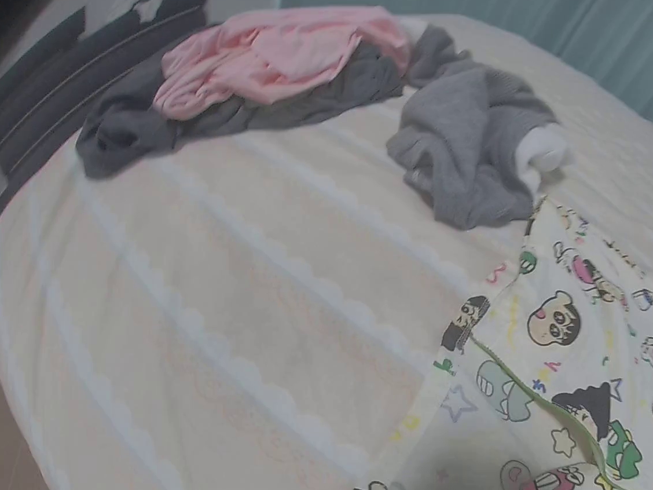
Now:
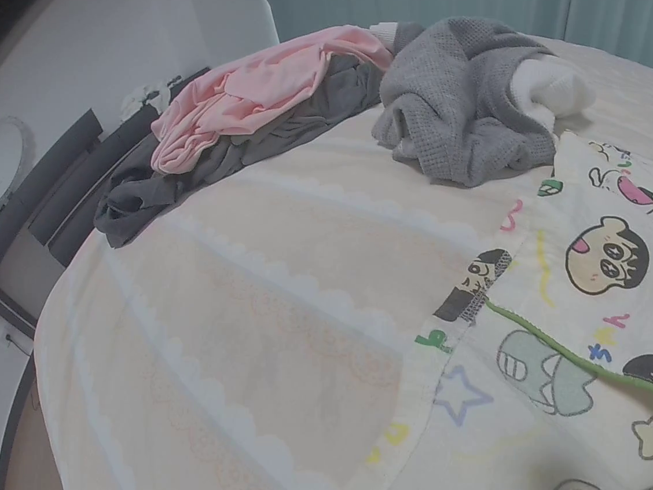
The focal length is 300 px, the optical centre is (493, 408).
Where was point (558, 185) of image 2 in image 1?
[533, 261]
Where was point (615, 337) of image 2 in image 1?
[549, 376]
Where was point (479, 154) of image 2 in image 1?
[478, 205]
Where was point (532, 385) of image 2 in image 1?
[495, 399]
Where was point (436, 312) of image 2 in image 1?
[442, 342]
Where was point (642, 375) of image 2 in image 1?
[562, 405]
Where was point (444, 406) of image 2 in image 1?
[447, 409]
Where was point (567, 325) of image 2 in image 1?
[521, 364]
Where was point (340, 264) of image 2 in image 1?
[361, 279]
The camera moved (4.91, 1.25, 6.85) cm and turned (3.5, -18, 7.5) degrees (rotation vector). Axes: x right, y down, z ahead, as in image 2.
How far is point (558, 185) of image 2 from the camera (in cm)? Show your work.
Match in image 1: (533, 261)
Lens distortion: too large to triangulate
Depth by eye ≈ 14.0 cm
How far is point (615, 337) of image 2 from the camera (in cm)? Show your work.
Match in image 1: (549, 376)
Lens distortion: too large to triangulate
Depth by eye ≈ 12.8 cm
